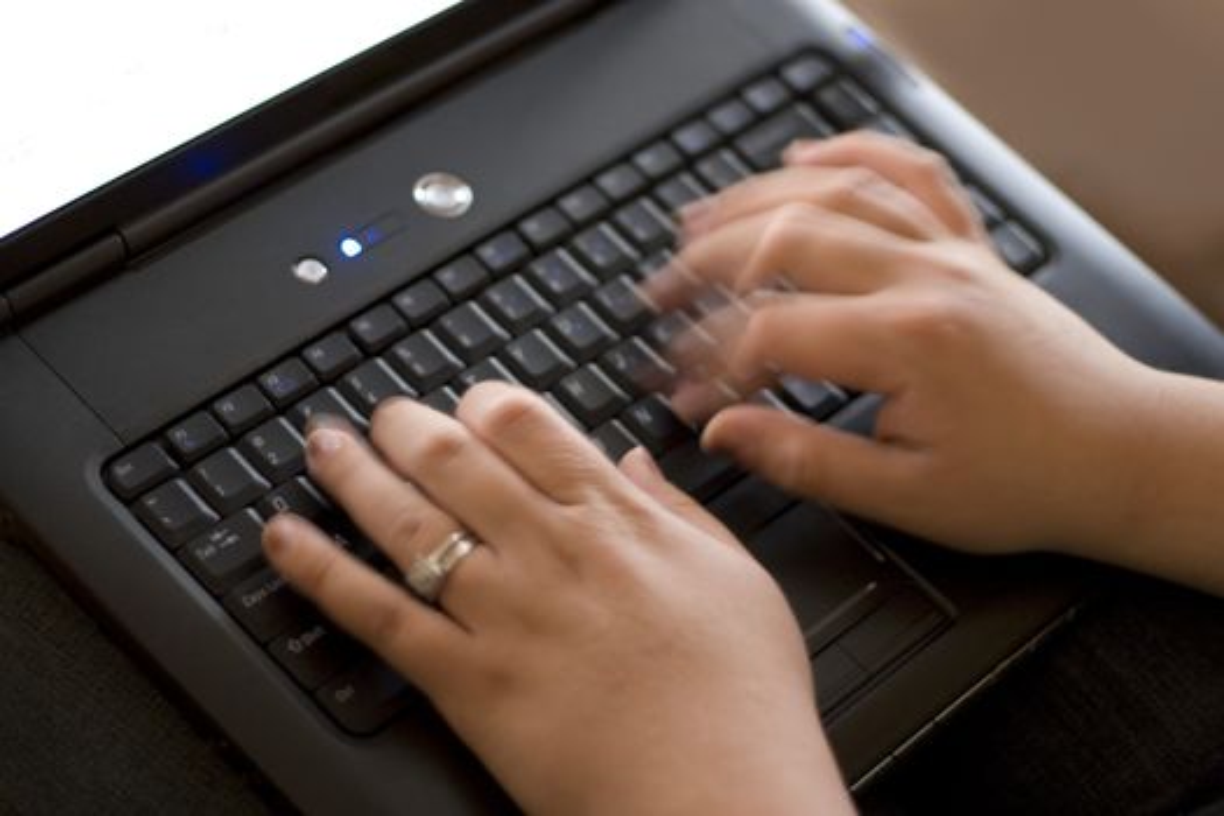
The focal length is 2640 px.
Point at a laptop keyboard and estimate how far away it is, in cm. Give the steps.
Location: (497, 334)
Edge pixels: (183, 565), (896, 117)
Span in pixels = √((896 − 183)² + (565 − 117)²) = 842 px
Real span ≈ 24.5 cm
Depth = focal length × real span ÷ span in pixels = 2640 × 24.5 ÷ 842 = 76.8 cm
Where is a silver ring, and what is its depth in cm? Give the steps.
Location: (439, 565)
Edge pixels: (413, 593), (469, 535)
Span in pixels = √((469 − 413)² + (593 − 535)²) = 81 px
Real span ≈ 2.2 cm
Depth = focal length × real span ÷ span in pixels = 2640 × 2.2 ÷ 81 = 71.7 cm
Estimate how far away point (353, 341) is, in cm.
76.5
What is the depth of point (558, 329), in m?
0.78
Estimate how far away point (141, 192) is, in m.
0.76
